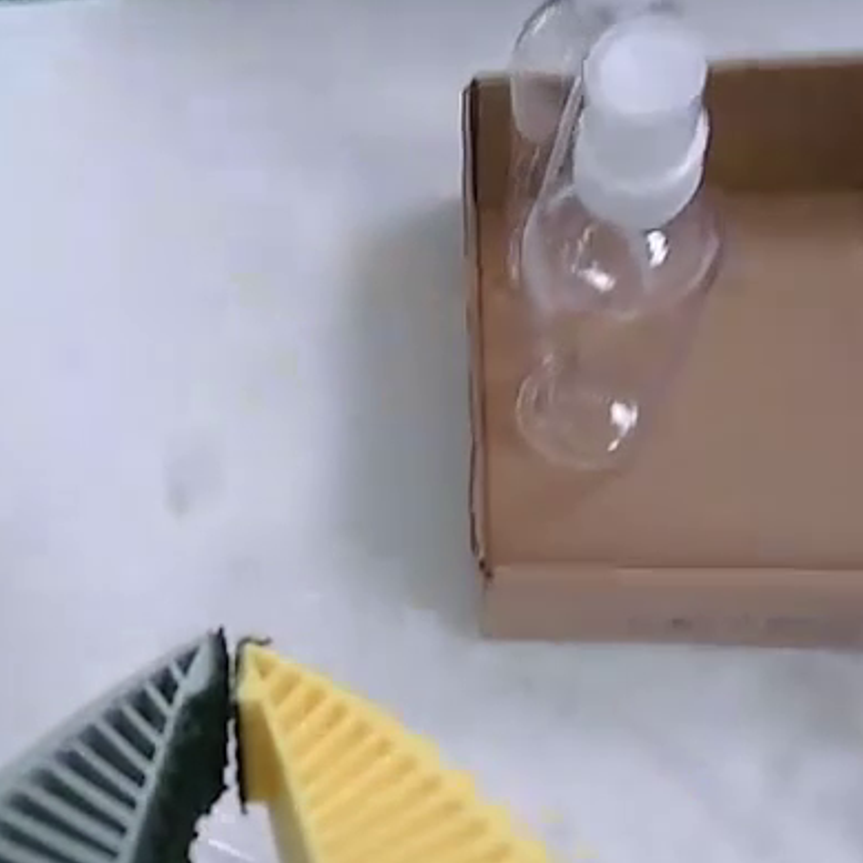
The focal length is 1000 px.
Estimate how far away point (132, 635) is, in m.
0.268
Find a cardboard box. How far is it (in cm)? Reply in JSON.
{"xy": [813, 493], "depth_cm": 26.2}
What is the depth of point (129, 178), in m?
0.330
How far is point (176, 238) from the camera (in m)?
0.318
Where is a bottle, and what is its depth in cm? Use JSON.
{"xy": [620, 249], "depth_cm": 21.4}
